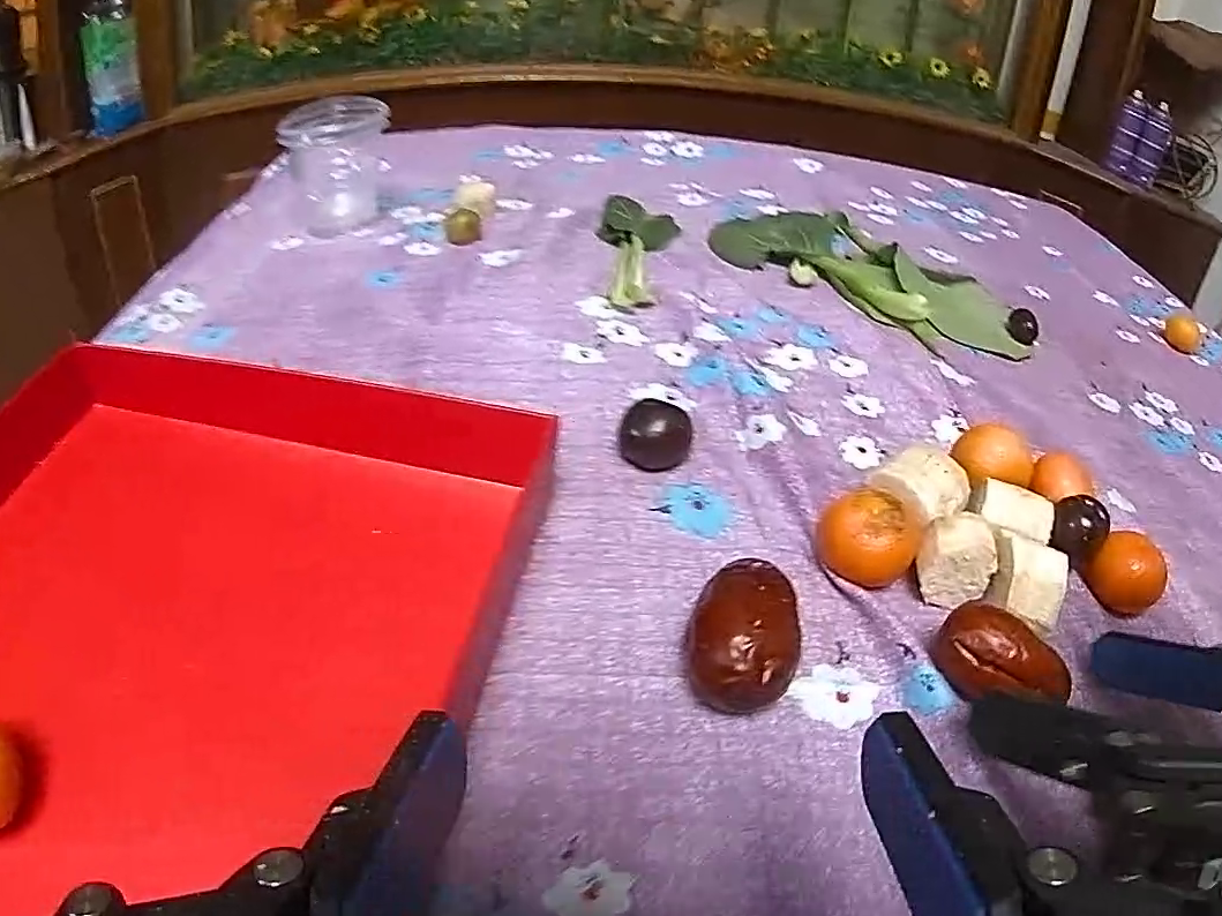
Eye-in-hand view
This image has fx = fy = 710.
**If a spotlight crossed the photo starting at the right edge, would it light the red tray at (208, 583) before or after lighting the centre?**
after

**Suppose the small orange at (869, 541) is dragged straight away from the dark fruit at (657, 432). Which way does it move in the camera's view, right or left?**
right

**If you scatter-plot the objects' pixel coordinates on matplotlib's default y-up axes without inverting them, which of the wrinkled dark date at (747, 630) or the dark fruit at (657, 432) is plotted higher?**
the wrinkled dark date

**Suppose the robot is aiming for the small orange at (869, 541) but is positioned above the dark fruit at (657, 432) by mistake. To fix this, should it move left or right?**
right

